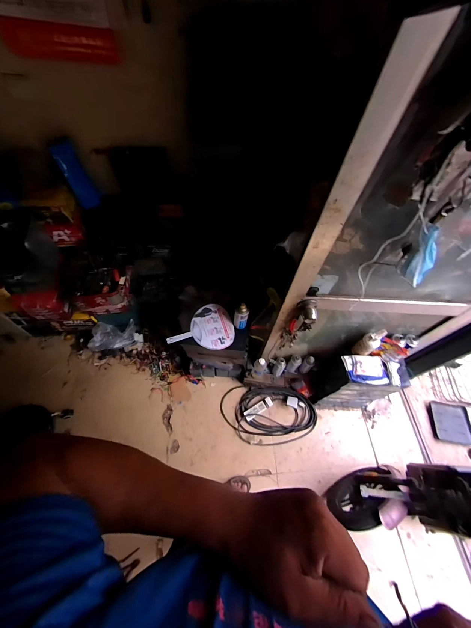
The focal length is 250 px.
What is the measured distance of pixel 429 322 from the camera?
4.777ft

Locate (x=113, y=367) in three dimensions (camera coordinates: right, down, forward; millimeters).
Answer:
(-806, 355, 1657)

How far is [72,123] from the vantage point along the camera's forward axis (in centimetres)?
116.7

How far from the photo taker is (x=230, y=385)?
1.62 meters

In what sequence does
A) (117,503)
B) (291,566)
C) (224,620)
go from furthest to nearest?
(117,503)
(291,566)
(224,620)

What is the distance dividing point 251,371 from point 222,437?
1.373 feet

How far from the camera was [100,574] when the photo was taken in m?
0.18

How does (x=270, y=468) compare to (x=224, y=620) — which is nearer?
(x=224, y=620)

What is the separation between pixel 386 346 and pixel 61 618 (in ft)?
4.39

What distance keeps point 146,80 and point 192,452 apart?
1783mm

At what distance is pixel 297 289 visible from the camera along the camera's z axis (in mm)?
840

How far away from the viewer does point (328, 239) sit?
2.137 feet

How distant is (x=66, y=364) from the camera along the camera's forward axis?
5.428 ft

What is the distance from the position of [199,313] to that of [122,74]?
1018 mm

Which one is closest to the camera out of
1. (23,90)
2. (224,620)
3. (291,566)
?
(224,620)

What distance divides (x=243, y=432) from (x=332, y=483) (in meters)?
0.58

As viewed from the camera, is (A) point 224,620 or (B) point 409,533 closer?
(A) point 224,620

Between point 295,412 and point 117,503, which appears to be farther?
point 295,412

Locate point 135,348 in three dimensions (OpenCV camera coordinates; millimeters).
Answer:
(-670, 229, 1676)

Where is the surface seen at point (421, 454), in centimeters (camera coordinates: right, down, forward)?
(120.5, 90.8, 162.6)

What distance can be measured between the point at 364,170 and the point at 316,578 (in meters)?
0.61

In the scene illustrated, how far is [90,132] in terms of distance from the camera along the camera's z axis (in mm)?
1184

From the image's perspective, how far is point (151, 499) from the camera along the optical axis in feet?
0.82
